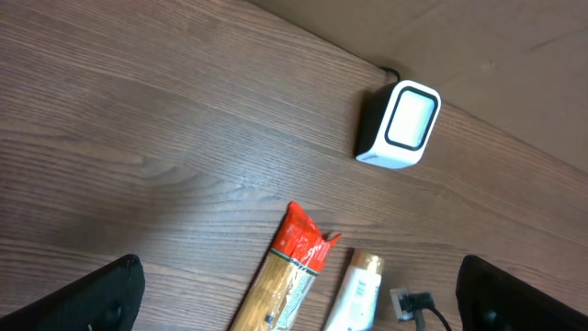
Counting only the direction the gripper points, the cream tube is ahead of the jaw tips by 8.9 in.
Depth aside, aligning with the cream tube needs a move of 3.4 in to the right and 11.9 in down.
